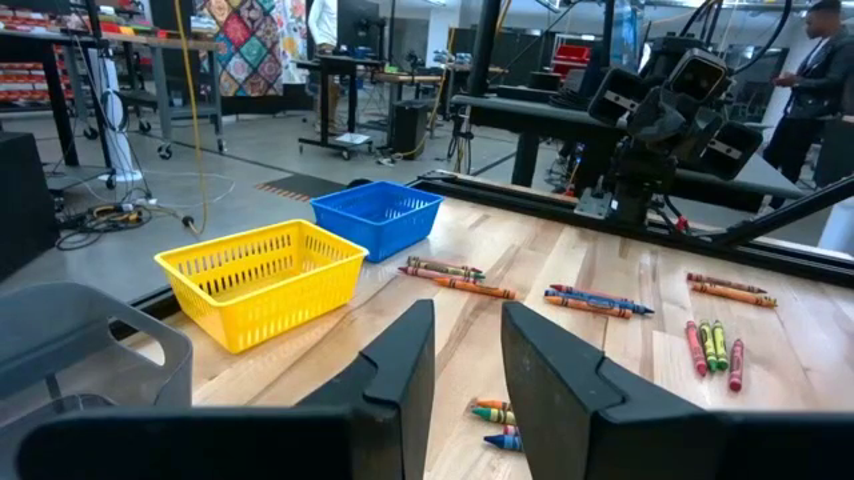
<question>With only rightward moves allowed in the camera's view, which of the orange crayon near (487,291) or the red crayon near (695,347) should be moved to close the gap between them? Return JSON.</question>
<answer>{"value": "the orange crayon"}</answer>
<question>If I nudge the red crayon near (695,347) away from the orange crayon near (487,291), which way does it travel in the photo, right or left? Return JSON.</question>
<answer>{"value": "right"}</answer>
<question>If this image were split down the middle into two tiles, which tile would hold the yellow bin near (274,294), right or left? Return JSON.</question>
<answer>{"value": "left"}</answer>
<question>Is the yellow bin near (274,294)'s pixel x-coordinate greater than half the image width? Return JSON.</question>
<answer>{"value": "no"}</answer>
